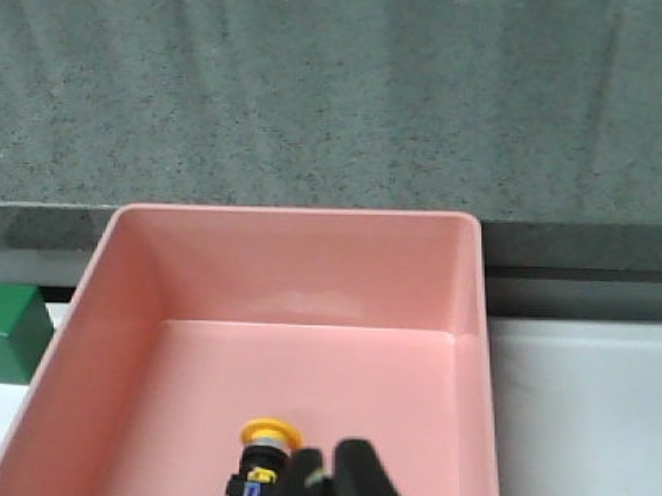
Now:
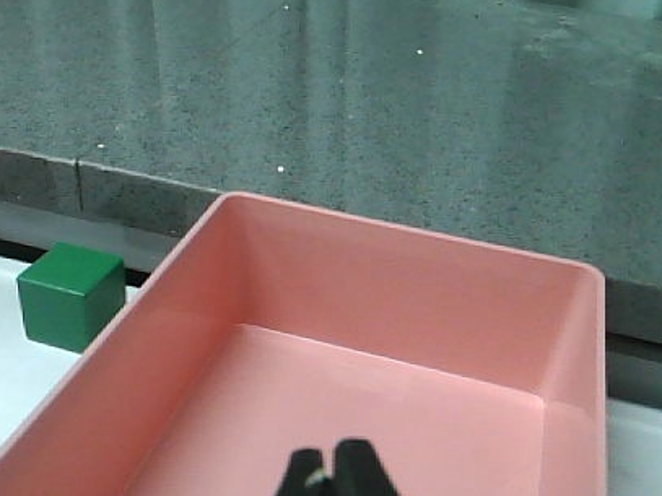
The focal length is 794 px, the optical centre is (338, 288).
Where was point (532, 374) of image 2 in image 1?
[438, 315]
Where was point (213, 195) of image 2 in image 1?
[109, 212]
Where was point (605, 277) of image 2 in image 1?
[481, 221]
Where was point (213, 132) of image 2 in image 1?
[97, 139]
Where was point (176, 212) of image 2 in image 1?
[77, 231]
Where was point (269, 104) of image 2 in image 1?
[147, 95]
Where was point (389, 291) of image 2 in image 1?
[293, 269]
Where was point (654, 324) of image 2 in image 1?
[534, 251]
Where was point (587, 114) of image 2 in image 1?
[456, 39]
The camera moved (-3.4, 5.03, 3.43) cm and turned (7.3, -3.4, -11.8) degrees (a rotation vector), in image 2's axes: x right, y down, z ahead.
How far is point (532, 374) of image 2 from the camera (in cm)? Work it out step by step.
Same point in image 1: (438, 315)
Lens distortion: small
Without the rotation = (438, 315) rotated by (-7.3, 3.4, 11.8) degrees = (469, 443)
Disparity in y = 443 − 374 = 69 px
Pixels from centre = 443 − 288 = 155 px
Depth = (focal length × move down − pixels from centre × move ahead) ÷ disparity = (794 × 5.03 − 155 × 3.43) ÷ 69 = (3993.82 − 531.65) ÷ 69 = 3462.17 ÷ 69 = 50.2 cm
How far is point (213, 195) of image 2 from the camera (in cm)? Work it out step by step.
Same point in image 1: (109, 212)
Lens distortion: small
Without the rotation = (109, 212) rotated by (-7.3, 3.4, 11.8) degrees = (170, 274)
Disparity in y = 274 − 195 = 79 px
Pixels from centre = 274 − 288 = -14 px
Depth = (focal length × move down − pixels from centre × move ahead) ÷ disparity = (794 × 5.03 − (-14) × 3.43) ÷ 79 = (3993.82 − (-48.02)) ÷ 79 = 4041.84 ÷ 79 = 51.2 cm
